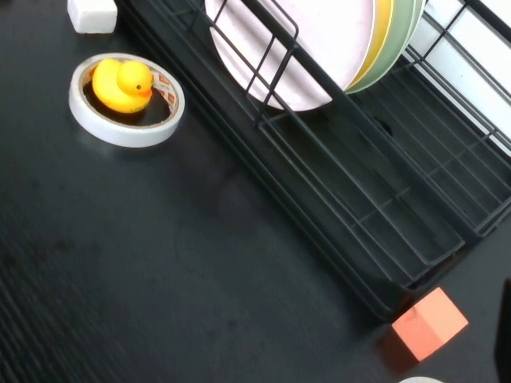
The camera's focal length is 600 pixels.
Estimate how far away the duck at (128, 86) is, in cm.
48.8
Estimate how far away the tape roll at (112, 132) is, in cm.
47.5
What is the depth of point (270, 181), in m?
0.528
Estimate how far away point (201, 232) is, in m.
0.474
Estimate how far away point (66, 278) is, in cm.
40.1
